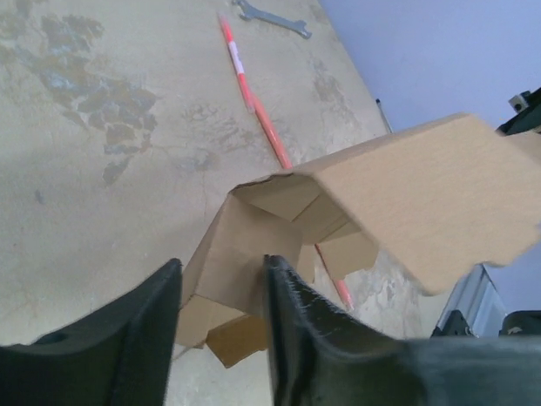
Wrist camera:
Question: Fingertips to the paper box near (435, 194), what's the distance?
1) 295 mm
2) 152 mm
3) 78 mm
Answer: 3)

